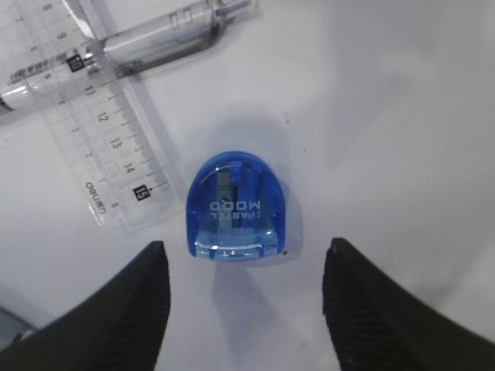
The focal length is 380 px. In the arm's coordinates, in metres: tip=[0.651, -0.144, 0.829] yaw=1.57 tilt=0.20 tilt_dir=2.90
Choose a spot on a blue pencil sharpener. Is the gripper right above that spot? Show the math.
Blue pencil sharpener: pixel (236, 202)
Going straight down, the gripper lands at: (242, 232)
Error right in the image ≈ -0.002 m
Error up in the image ≈ 0.011 m
Image right, in the arm's axes = (cos(yaw), sin(yaw)) = (cos(1.57), sin(1.57)) = (0.001, 1.000)
Image up, in the arm's axes = (-sin(yaw), cos(yaw)) = (-1.000, 0.001)
Move = error right × image right + error up × image up = -0.002 × (0.001, 1.000) + 0.011 × (-1.000, 0.001) = (-0.011, -0.002) m
Goal = tip + move = (0.651, -0.144) + (-0.011, -0.002) = (0.640, -0.146) m
Length of the move = √((-0.011)² + (-0.002)²) = 0.011 m
Lined up (within 0.02 m)? 0.011 < 0.02, so yes
